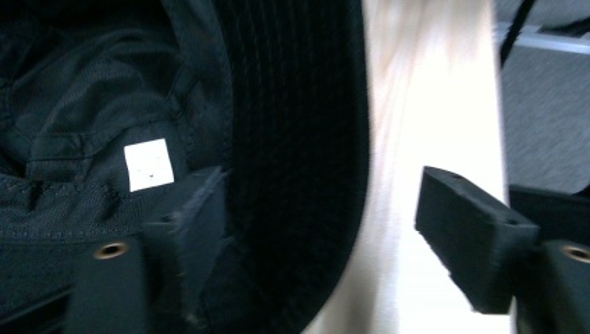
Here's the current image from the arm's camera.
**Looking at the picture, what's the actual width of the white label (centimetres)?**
2.3 cm

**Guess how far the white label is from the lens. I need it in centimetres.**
16.0 cm

